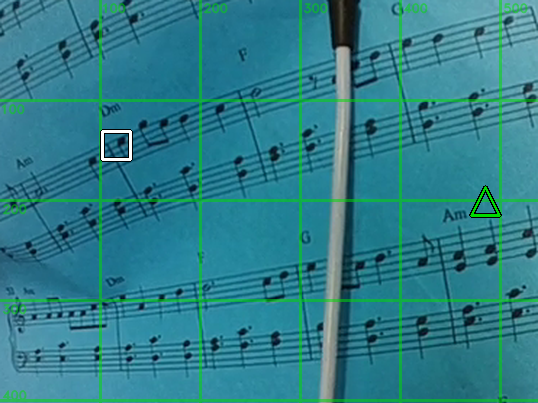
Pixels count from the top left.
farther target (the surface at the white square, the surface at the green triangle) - the surface at the white square
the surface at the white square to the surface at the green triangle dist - 3.3 inches
